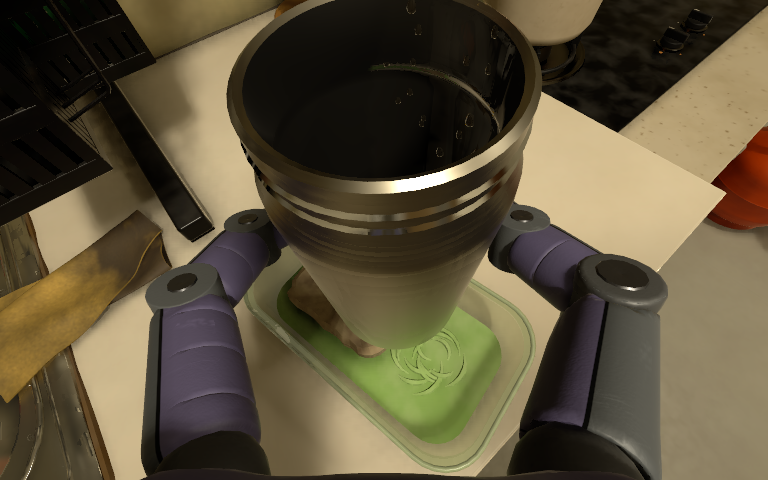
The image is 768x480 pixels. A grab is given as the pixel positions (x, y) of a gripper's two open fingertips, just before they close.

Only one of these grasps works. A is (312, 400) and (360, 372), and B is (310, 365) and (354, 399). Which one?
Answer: A

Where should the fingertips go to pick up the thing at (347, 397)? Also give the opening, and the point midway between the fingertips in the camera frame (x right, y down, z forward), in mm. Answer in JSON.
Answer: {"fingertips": [[328, 407], [353, 374]], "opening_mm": 26, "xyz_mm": [-29, 101, 226]}

